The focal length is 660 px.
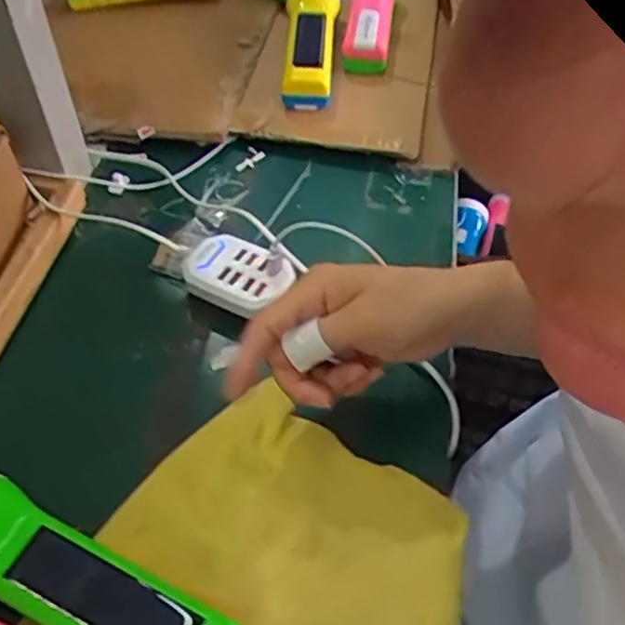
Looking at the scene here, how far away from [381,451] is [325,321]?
0.110 m

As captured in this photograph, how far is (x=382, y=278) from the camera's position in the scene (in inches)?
13.64

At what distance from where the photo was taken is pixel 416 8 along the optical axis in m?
0.696

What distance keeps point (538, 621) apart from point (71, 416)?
1.081 feet

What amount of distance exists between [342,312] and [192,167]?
260 mm

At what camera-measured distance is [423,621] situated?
13.09 inches

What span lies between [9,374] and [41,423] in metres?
0.046

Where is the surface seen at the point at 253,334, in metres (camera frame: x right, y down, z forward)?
(-0.031, 0.012, 0.350)

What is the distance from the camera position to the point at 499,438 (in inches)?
20.55

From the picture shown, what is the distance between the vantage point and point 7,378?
0.414 m

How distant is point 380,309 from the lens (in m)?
0.340

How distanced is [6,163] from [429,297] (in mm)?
311

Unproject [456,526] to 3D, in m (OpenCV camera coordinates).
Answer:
(0.080, 0.120, 0.370)

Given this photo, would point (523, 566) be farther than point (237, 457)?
Yes

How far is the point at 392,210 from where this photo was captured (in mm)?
528

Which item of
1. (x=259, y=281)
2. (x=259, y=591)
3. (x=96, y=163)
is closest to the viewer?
(x=259, y=591)

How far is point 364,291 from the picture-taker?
34.0cm

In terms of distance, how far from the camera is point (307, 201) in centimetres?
53.3

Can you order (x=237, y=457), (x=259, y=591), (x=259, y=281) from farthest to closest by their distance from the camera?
(x=259, y=281), (x=237, y=457), (x=259, y=591)

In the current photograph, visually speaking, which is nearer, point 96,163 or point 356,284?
point 356,284

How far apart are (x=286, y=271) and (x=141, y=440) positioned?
176 mm

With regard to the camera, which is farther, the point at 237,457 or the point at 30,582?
the point at 237,457

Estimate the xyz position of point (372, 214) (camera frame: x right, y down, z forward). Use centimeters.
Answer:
(4.8, -7.8, 52.6)
